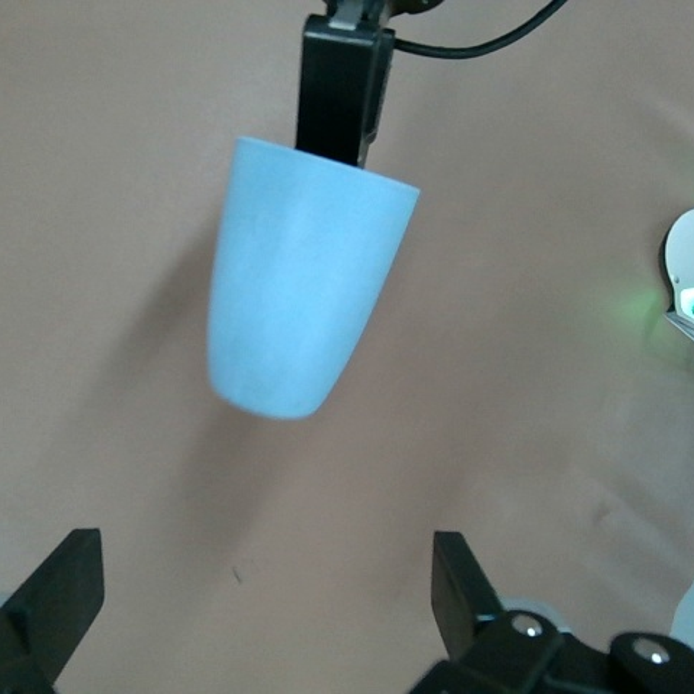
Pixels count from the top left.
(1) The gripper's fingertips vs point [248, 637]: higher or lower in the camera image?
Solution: Higher
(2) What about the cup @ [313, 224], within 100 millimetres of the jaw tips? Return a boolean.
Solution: False
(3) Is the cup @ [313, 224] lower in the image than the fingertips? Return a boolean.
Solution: False
